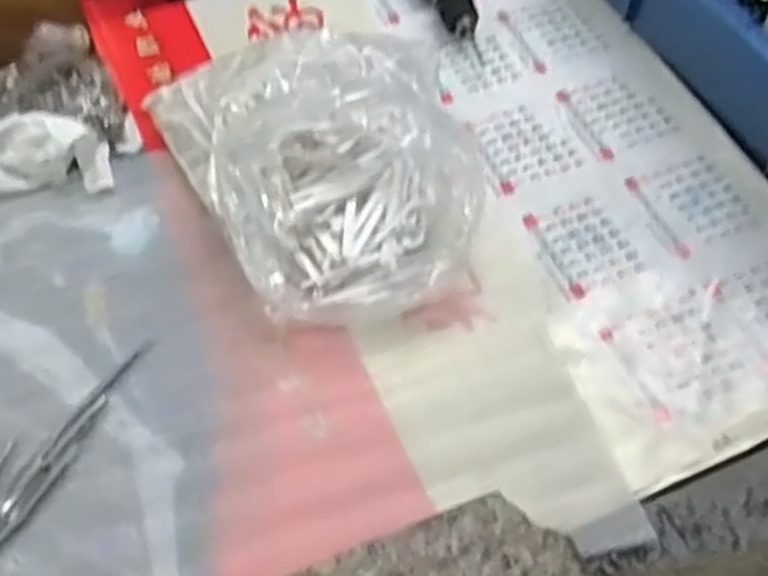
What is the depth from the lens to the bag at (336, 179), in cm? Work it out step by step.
Opposite edges: (268, 38), (406, 312)
Physical size across the line of sight ≈ 17.3 cm
Size in pixels = √((406 − 268)² + (312 − 38)²) = 307 px
Focal length ≈ 830 px
Distance = focal length × physical size / size in pixels = 830 × 17.3 / 307 = 46.8 cm
